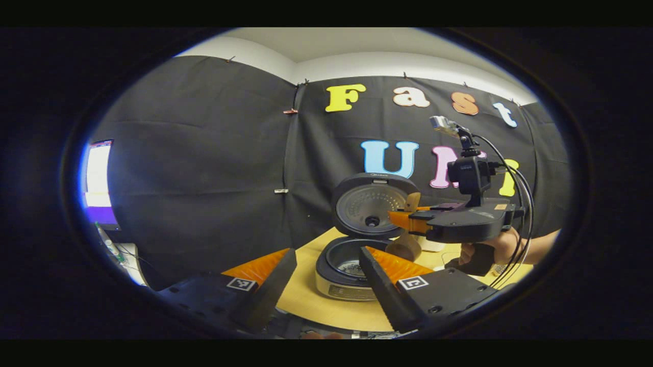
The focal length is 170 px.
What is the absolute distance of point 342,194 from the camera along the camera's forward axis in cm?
42.1

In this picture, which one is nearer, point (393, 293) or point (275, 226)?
point (393, 293)

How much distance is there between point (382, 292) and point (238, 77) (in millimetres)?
1169

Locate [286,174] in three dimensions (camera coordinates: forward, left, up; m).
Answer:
(1.123, 0.283, 0.087)

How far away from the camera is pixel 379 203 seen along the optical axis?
0.43 m

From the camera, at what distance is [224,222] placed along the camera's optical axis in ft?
2.55

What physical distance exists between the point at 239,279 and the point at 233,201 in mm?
897

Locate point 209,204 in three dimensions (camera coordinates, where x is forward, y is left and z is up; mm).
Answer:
(697, 621, -119)

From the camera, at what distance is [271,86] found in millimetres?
904

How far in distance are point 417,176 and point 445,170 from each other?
18.0 cm

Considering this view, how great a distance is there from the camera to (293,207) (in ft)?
3.74

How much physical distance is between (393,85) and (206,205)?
53.14 inches

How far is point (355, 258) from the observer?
465 mm

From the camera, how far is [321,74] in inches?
40.02

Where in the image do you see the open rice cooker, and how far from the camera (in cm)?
(351, 265), 44.2 cm

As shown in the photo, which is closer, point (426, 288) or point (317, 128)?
point (426, 288)

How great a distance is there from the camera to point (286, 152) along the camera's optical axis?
3.685ft

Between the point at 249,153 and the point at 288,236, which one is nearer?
the point at 249,153
